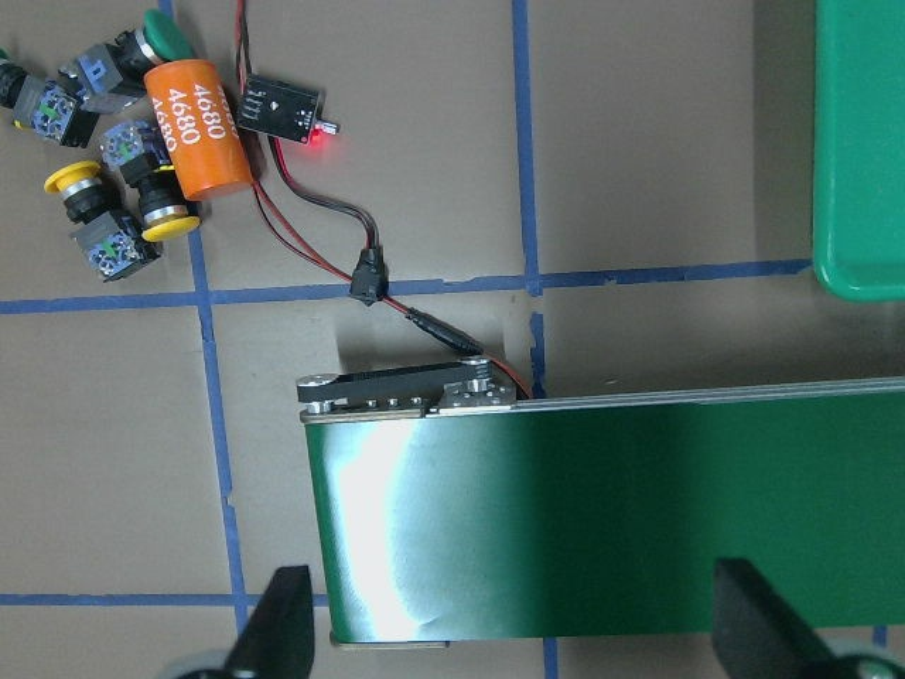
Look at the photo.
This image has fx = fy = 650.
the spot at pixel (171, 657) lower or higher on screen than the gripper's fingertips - lower
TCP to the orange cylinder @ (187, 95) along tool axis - 11.1 in
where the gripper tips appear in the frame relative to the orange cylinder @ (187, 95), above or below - below
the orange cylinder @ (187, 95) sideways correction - left: 7.3 in
